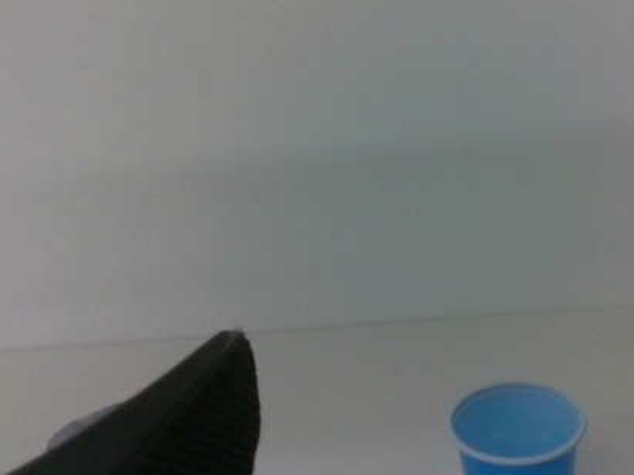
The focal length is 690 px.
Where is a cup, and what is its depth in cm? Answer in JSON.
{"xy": [519, 429], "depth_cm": 38.8}
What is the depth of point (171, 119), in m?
0.616
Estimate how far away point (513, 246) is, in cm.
64.6
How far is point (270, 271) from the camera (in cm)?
65.5
